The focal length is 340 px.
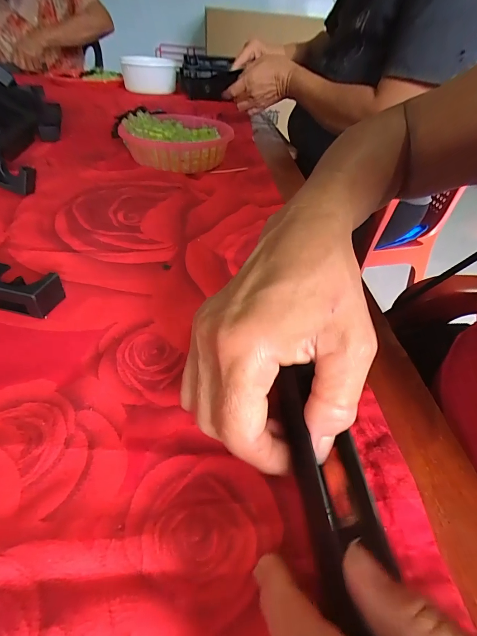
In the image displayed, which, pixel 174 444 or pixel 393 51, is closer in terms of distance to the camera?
pixel 174 444

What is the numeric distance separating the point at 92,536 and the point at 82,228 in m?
0.300

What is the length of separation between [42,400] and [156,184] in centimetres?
35.1

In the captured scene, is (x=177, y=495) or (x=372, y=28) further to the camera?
(x=372, y=28)

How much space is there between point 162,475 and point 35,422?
81mm

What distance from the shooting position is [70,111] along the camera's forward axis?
0.718 m

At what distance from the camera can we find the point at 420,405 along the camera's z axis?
22.8cm

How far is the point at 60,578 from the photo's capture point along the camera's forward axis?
0.463 ft

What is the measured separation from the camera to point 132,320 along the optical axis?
0.262 metres

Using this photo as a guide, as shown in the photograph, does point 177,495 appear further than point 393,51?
No

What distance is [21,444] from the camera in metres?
0.180

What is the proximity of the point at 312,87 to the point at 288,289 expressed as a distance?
59.2 cm

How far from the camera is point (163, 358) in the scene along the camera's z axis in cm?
23.4

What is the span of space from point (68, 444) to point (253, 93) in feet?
2.291

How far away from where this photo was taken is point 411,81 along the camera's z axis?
475 millimetres

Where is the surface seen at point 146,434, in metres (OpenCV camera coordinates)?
(-0.053, 0.067, 0.193)

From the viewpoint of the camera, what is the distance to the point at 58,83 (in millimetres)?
854

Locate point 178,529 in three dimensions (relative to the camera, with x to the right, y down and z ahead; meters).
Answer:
(-0.028, 0.098, 0.157)

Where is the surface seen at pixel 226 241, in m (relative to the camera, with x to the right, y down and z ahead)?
(-0.013, -0.082, 0.361)

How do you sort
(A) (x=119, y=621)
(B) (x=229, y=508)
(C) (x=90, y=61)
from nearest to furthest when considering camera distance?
(A) (x=119, y=621)
(B) (x=229, y=508)
(C) (x=90, y=61)

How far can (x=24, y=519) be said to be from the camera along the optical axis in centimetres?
15.5

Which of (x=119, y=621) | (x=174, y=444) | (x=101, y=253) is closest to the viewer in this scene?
(x=119, y=621)

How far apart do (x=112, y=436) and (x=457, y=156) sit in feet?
1.059
